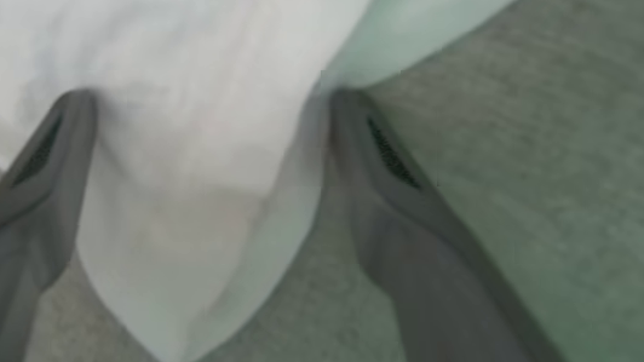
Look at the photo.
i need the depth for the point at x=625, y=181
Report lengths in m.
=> 0.110 meters.
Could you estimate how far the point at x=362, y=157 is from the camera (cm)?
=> 9.3 centimeters.
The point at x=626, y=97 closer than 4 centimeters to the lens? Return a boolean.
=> False
